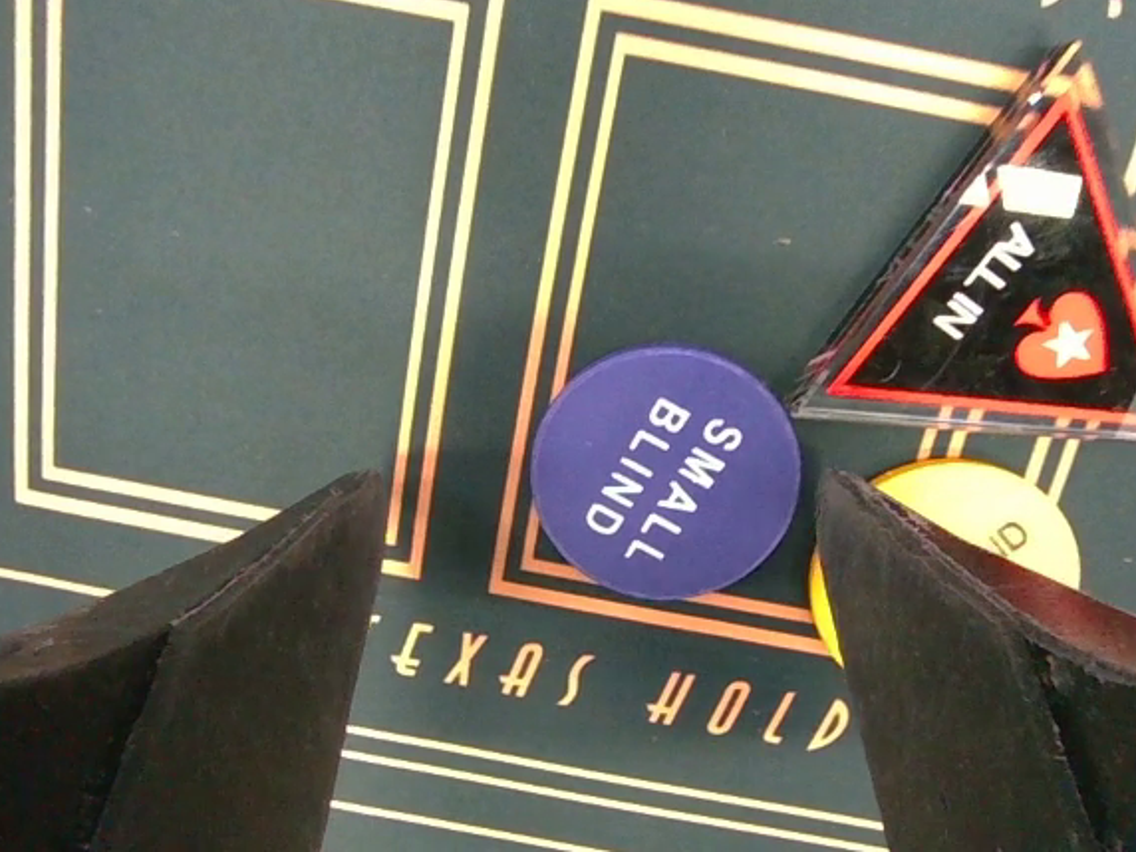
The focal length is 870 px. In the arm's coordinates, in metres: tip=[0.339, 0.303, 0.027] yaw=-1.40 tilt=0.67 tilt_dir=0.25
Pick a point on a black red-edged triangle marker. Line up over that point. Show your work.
Black red-edged triangle marker: pixel (1007, 334)
Going straight down, the gripper lands at: (597, 527)
Error right in the image ~ 0.068 m
Error up in the image ~ 0.036 m
Image right, in the arm's axes = (cos(yaw), sin(yaw)) = (cos(-1.40), sin(-1.40)) = (0.170, -0.985)
Image up, in the arm's axes = (-sin(yaw), cos(yaw)) = (0.985, 0.170)
Move = error right * image right + error up * image up = 0.068 * (0.170, -0.985) + 0.036 * (0.985, 0.170) = (0.047, -0.061) m
New position = tip + move = (0.339, 0.303) + (0.047, -0.061) = (0.386, 0.242) m
Distance to move = sqrt(0.047**2 + (-0.061)**2) = 0.077 m
Lined up before the move (within 0.02 m)? 0.077 >= 0.02, so no
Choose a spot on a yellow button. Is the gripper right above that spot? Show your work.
Yellow button: pixel (978, 499)
Going straight down, the gripper lands at: (597, 527)
Error right in the image ~ 0.068 m
Error up in the image ~ 0.006 m
Image right, in the arm's axes = (cos(yaw), sin(yaw)) = (cos(-1.40), sin(-1.40)) = (0.170, -0.985)
Image up, in the arm's axes = (-sin(yaw), cos(yaw)) = (0.985, 0.170)
Move = error right * image right + error up * image up = 0.068 * (0.170, -0.985) + 0.006 * (0.985, 0.170) = (0.017, -0.066) m
New position = tip + move = (0.339, 0.303) + (0.017, -0.066) = (0.356, 0.237) m
Distance to move = sqrt(0.017**2 + (-0.066)**2) = 0.068 m
Lined up (within 0.02 m)? 0.068 >= 0.02, so no
